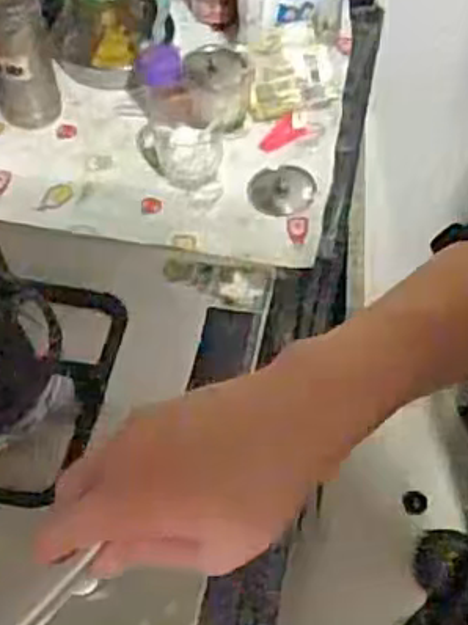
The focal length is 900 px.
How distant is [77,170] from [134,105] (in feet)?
0.35

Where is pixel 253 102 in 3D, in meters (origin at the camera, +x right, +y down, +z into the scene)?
(0.022, -0.229, 0.984)

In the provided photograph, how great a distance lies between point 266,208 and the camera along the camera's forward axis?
2.999 ft

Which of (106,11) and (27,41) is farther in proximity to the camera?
(106,11)

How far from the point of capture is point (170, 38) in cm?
100.4

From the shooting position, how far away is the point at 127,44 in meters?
0.99

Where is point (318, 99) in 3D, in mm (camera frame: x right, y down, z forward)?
(92, -231, 969)

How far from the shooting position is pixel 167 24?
99.1 centimetres

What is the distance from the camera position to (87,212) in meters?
0.93

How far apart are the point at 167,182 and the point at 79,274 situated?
0.14m

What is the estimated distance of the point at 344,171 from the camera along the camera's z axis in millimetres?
935

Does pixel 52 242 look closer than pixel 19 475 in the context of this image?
No

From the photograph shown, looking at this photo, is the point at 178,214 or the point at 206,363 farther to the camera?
the point at 178,214

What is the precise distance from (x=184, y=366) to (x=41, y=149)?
12.48 inches

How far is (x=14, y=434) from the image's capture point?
29.90 inches

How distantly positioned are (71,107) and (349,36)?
336mm

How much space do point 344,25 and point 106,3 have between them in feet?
0.92

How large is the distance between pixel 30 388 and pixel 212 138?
1.091 ft

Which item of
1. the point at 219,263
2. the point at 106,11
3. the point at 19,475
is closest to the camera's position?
the point at 19,475

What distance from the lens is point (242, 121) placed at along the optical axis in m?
0.97

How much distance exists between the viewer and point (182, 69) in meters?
0.92

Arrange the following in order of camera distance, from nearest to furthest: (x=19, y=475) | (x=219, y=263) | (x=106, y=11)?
(x=19, y=475), (x=219, y=263), (x=106, y=11)

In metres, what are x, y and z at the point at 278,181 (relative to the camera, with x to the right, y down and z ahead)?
(0.047, -0.137, 0.936)
